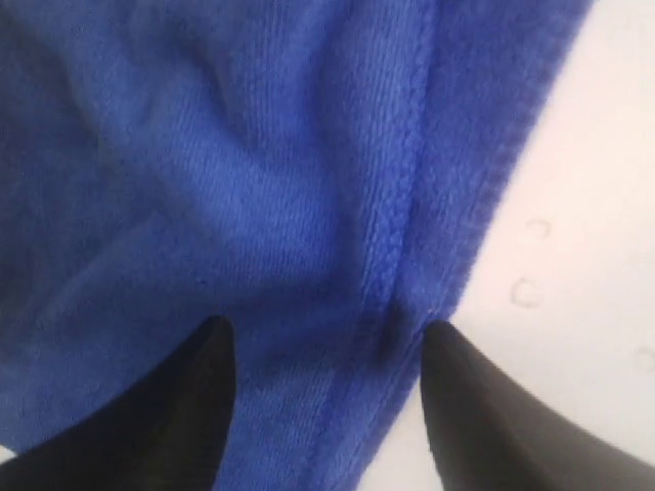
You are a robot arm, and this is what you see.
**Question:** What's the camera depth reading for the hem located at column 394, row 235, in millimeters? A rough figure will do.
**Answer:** 127

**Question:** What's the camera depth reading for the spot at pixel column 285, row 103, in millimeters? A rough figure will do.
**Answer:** 123

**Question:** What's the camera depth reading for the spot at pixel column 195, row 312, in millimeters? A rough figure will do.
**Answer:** 152

